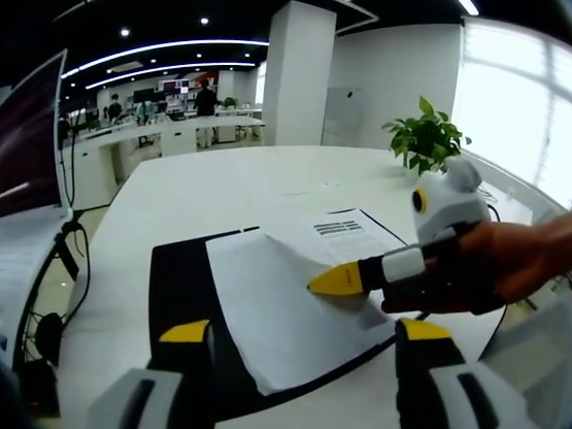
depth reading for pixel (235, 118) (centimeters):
286.4
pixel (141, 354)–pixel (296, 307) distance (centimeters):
22.1
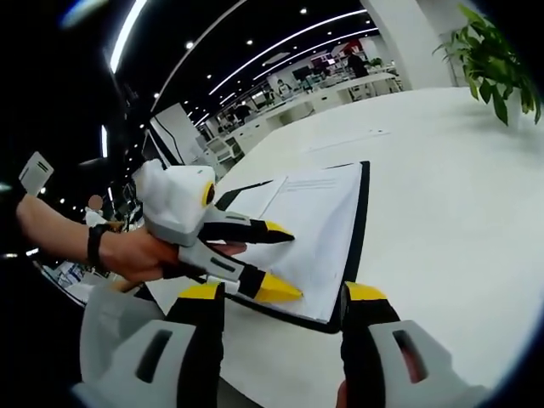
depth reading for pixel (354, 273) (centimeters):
18.2
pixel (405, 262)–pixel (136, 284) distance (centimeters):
32.1
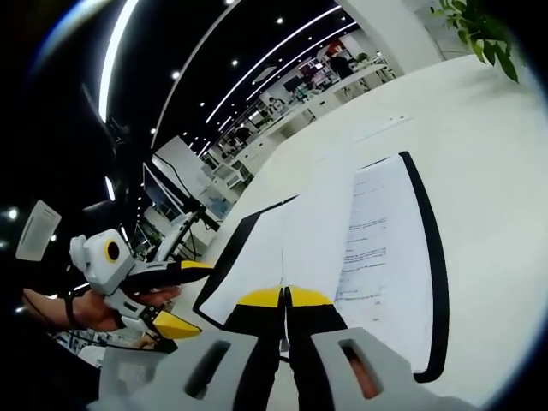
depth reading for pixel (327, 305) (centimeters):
8.1
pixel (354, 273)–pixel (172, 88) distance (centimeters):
364.9
